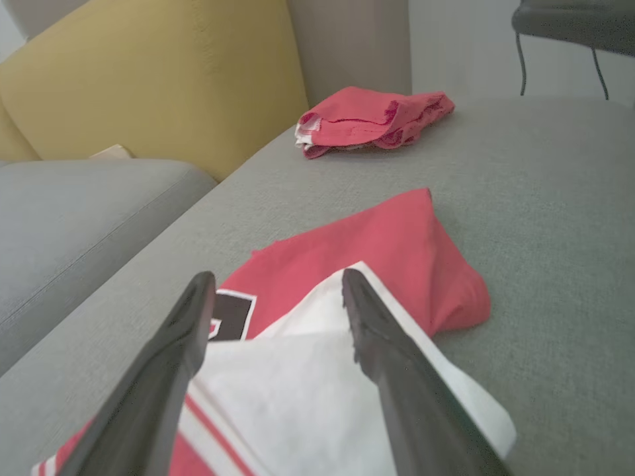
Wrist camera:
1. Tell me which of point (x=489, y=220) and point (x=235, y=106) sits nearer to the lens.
Point (x=489, y=220).
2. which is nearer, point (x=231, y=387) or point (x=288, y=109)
Point (x=231, y=387).
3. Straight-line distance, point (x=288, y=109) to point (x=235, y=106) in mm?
162 mm.
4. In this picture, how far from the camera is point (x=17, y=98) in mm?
962 mm.
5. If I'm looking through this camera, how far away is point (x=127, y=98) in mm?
696 mm.
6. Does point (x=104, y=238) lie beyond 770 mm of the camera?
No.
